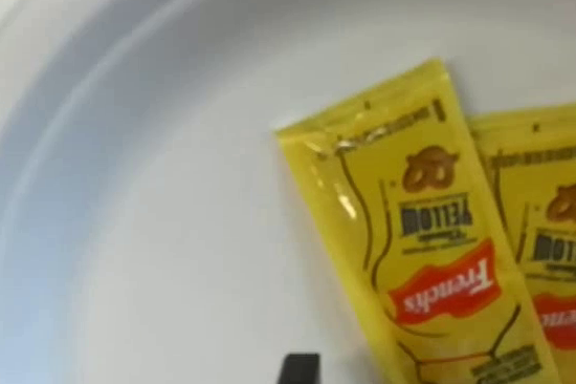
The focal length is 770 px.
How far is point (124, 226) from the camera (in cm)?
16.4
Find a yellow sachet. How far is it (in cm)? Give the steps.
Location: (380, 153)
Edge pixels: (344, 288), (500, 221)
Apparent span = sqrt((500 - 344)**2 + (288 - 221)**2) = 170 px
Physical span ~ 3.6 cm
Depth = focal length * physical span / apparent span = 770 * 3.6 / 170 = 16.3 cm
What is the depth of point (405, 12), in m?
0.151
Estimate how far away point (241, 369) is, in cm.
17.7
